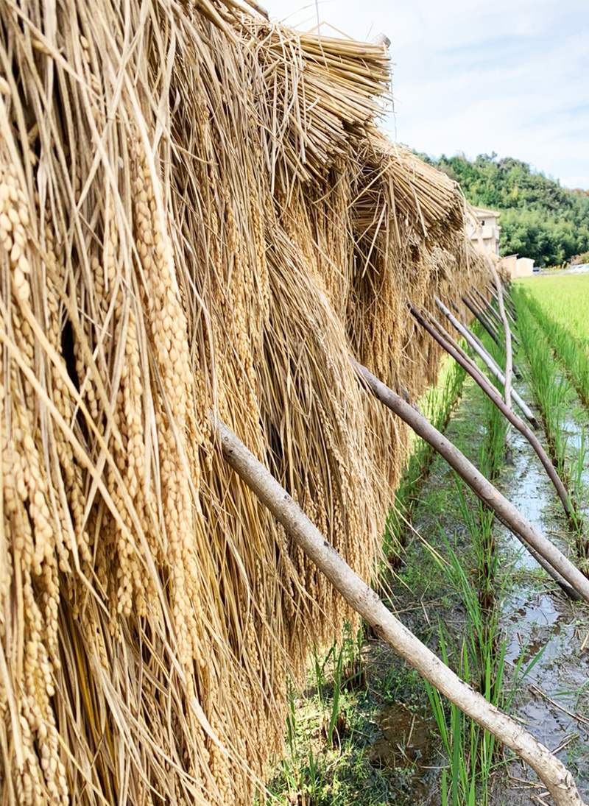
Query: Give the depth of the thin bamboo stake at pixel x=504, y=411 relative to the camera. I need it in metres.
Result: Roughly 3.39 m.
